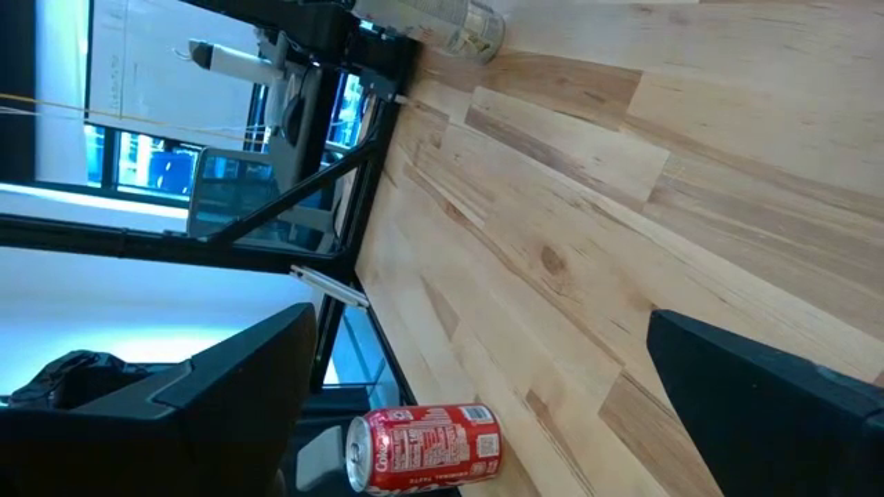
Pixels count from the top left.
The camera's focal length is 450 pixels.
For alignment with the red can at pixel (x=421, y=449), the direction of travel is left.
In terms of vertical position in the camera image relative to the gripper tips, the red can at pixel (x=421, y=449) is further down.
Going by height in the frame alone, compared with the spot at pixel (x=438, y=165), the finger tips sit lower.
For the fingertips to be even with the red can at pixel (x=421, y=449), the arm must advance 17.4 cm.
